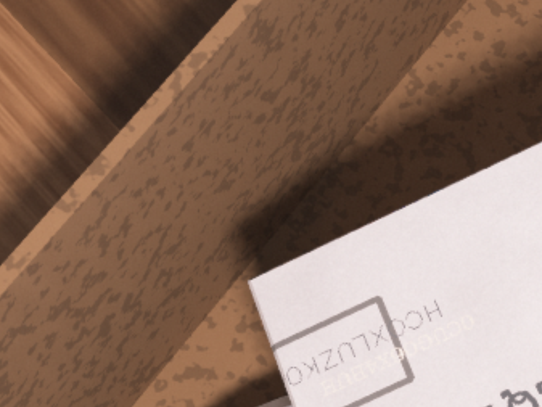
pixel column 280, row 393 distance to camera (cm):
47.0
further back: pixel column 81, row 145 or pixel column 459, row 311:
pixel column 81, row 145
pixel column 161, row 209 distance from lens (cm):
40.5
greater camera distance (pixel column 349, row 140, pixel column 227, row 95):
pixel column 349, row 140
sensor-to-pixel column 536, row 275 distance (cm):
35.3
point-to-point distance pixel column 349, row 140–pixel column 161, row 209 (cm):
10.7
